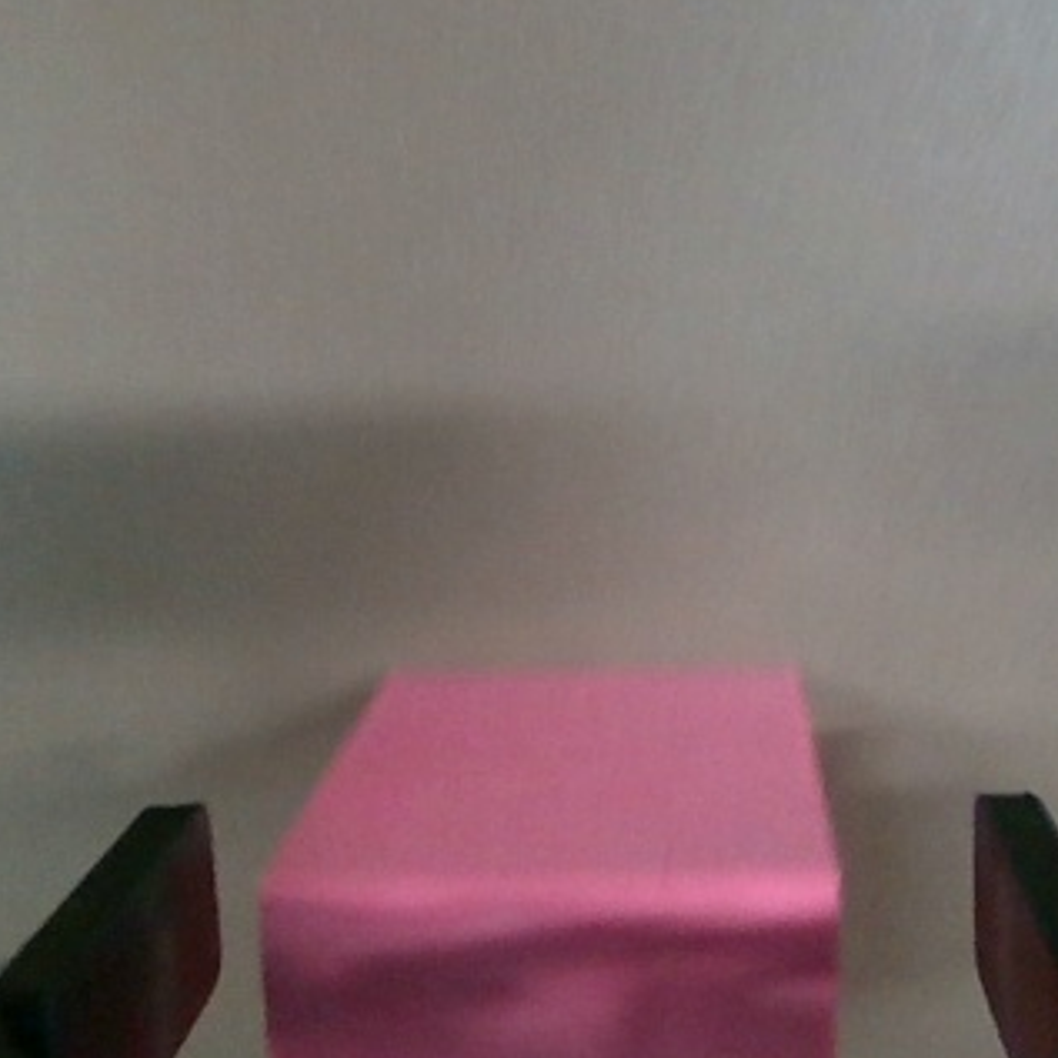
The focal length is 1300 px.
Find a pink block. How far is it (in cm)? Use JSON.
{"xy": [555, 889], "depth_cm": 12.9}
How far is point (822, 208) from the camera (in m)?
0.18
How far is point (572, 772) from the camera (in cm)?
15.6
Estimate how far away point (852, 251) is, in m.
0.18
